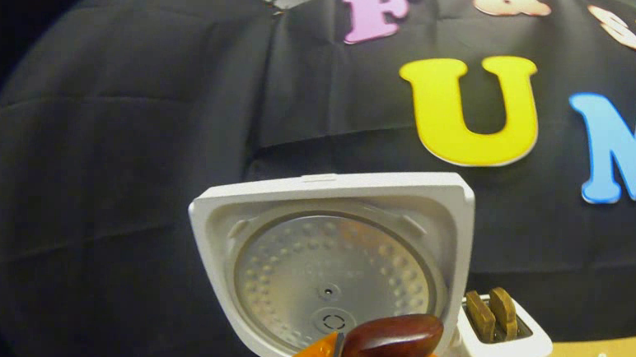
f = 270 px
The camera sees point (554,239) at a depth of thirty-nine centimetres.
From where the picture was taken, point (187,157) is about eighty-six centimetres away.
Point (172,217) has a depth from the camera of eighty-three centimetres.
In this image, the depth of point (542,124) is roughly forty-three centimetres.
